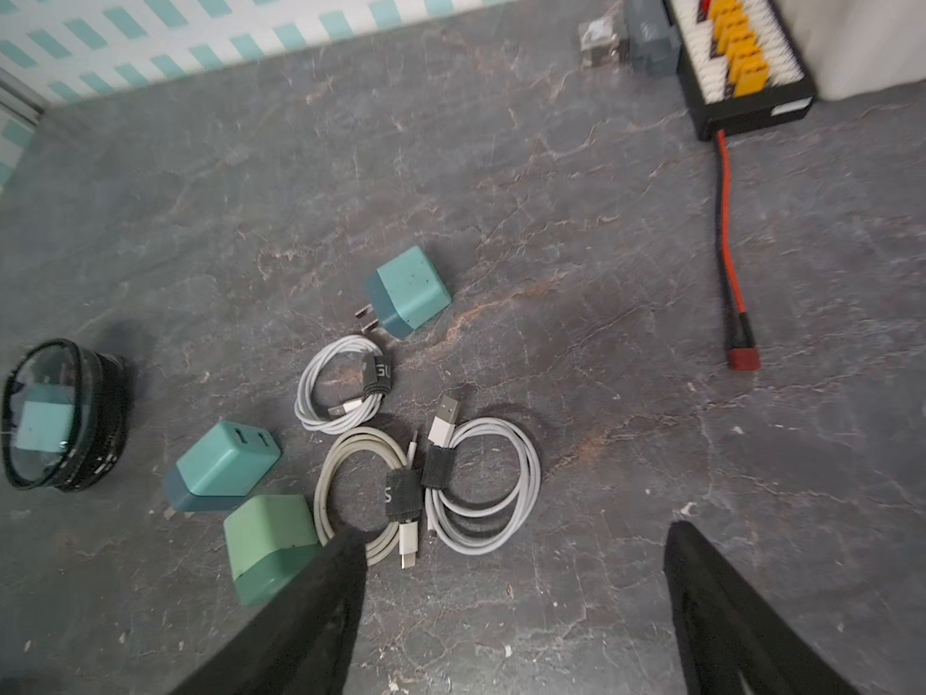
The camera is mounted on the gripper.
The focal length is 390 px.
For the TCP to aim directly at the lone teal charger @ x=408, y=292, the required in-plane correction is 6.7 centimeters to the left and 0.0 centimeters up.
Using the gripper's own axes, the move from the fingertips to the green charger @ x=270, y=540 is 12.9 centimeters to the left, 9.5 centimeters down and 7.6 centimeters forward.
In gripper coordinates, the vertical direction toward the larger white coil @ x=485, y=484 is down.
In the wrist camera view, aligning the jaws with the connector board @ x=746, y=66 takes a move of 14.9 centimeters to the right and 12.1 centimeters up.
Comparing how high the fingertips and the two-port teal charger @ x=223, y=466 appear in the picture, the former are lower.
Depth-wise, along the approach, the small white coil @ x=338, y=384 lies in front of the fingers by 16.5 centimeters.
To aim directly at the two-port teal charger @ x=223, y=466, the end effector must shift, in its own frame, down.
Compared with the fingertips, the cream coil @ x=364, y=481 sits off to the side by 9.3 centimeters to the left.
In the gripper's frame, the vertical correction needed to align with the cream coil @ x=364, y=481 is 9.7 centimeters down.
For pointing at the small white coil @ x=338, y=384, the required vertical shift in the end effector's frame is down.
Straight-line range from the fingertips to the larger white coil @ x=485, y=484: 13.6 centimeters.
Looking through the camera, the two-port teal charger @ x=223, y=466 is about 22.7 centimeters away.
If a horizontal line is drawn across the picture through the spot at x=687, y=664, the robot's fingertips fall above it.
